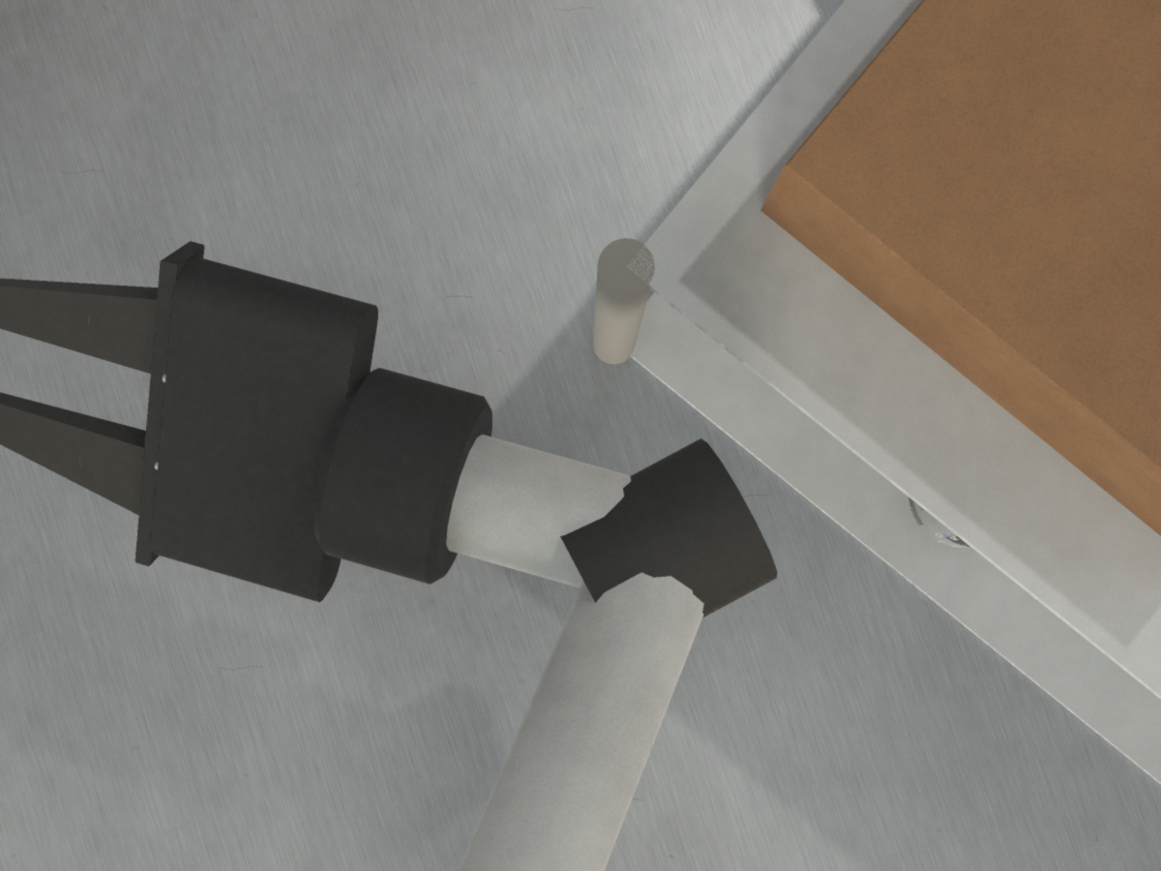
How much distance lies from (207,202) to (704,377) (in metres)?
0.263

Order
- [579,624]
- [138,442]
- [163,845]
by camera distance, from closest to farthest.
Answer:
1. [579,624]
2. [138,442]
3. [163,845]

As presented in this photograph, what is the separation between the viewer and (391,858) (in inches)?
28.85

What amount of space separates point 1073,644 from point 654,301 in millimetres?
262

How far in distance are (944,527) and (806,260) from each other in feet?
0.631

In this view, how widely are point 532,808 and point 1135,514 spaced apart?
0.247 metres

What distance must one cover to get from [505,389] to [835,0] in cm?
25.8

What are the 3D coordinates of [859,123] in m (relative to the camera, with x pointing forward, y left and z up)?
(0.492, -0.090, 0.101)

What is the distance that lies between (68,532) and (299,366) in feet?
0.992

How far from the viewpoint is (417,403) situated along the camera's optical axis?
1.635 feet

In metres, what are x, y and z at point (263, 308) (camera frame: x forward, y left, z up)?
(0.493, 0.103, 0.041)

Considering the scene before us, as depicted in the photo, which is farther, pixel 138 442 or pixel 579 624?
pixel 138 442

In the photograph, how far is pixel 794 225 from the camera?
0.540 m

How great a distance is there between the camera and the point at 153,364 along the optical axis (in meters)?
0.510

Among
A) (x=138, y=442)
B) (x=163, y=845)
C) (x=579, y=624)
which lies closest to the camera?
(x=579, y=624)

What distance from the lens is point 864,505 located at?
2.430 feet

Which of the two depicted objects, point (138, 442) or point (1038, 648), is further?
point (1038, 648)

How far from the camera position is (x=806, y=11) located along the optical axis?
30.16 inches

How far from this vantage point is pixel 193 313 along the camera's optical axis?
498 mm

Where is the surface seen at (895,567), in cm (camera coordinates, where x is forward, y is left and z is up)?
(73.8, -15.3, -6.4)

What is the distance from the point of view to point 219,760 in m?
0.736

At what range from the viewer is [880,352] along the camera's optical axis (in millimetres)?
551

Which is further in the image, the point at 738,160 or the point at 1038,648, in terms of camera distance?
the point at 1038,648
